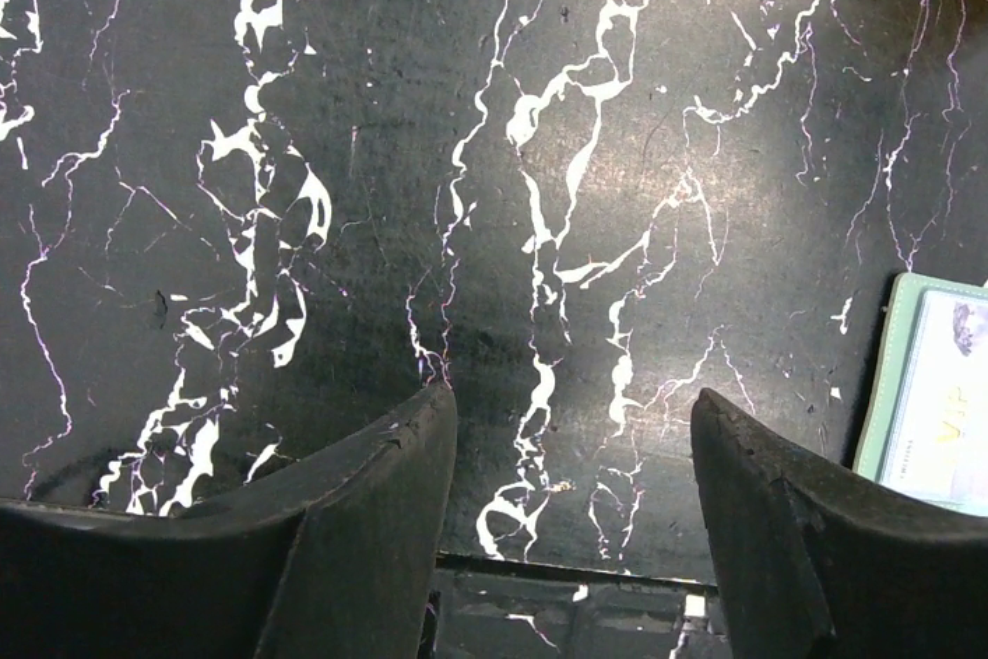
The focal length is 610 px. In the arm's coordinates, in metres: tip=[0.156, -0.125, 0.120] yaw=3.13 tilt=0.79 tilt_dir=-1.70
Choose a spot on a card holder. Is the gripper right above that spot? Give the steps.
Card holder: pixel (923, 284)
Going straight down, the gripper lands at: (542, 348)
Offset right in the picture ≈ 0.167 m
Offset up in the picture ≈ 0.028 m
Picture right, in the arm's axes = (cos(yaw), sin(yaw)) = (cos(3.13), sin(3.13)) = (-1.000, 0.012)
Picture up, in the arm's axes = (-sin(yaw), cos(yaw)) = (-0.012, -1.000)
Move = offset right × picture right + offset up × picture up = 0.167 × (-1.000, 0.012) + 0.028 × (-0.012, -1.000) = (-0.167, -0.026) m
Goal = tip + move = (0.156, -0.125) + (-0.167, -0.026) = (-0.011, -0.151) m
Distance to move = √((-0.167)² + (-0.026)²) = 0.169 m
Lined up (within 0.02 m)? 0.169 ≥ 0.02, so no
